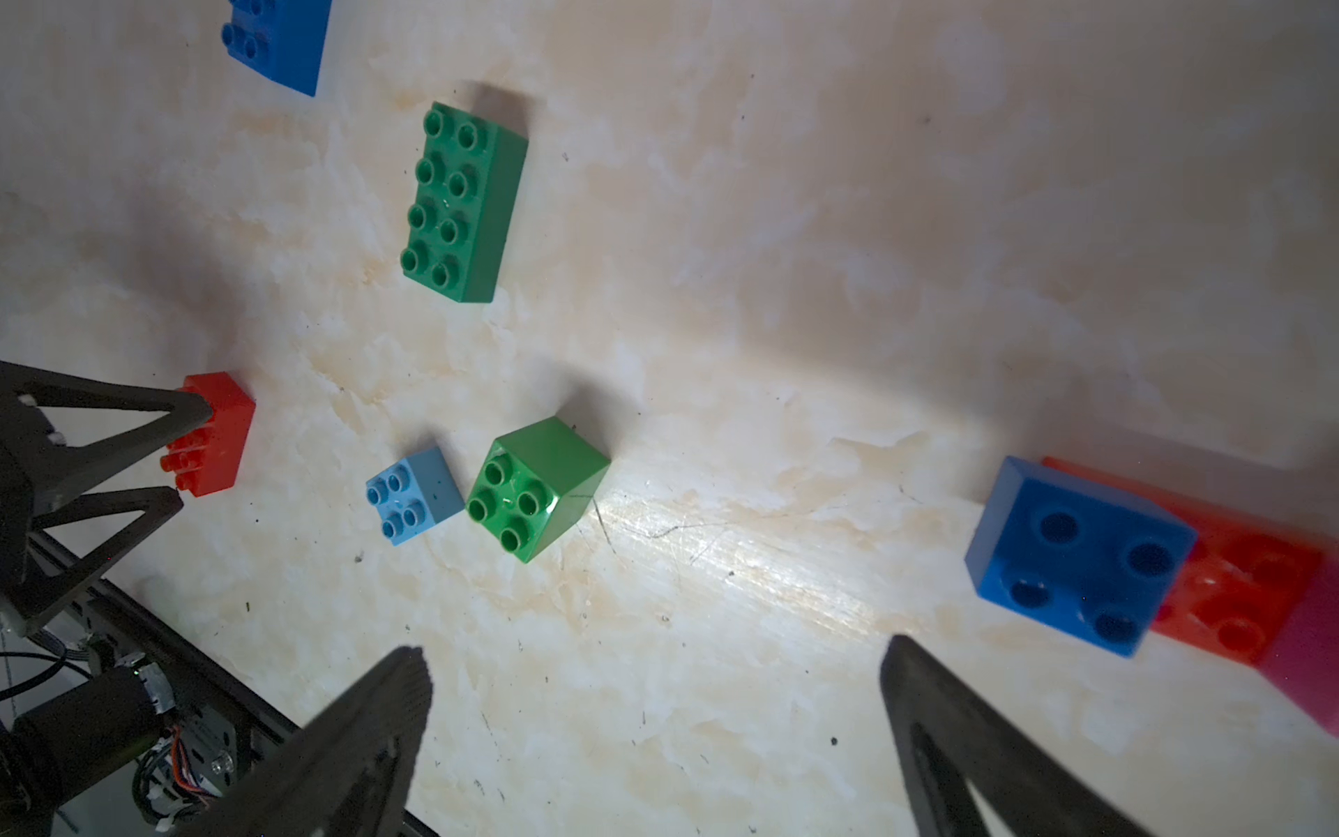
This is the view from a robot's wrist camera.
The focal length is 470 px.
Compared with the green brick at column 467, row 172, the dark blue square brick at column 1076, row 553 is, in distance from the camera, closer.
The way the green brick at column 467, row 172 must go, vertically in the frame, to land at the dark blue square brick at column 1076, row 553 is down.
The dark blue square brick at column 1076, row 553, when compared with the green brick at column 467, row 172 in the photo, sits on the right.
